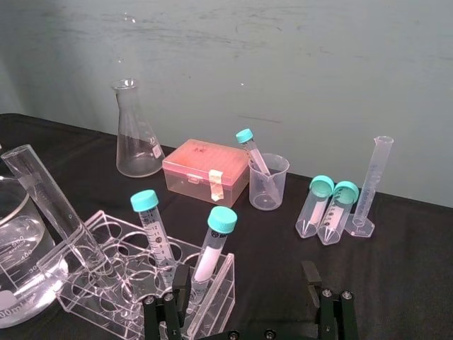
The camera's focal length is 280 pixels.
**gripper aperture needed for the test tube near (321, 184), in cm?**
2.9 centimetres.

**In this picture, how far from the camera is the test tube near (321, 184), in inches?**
16.4 inches.

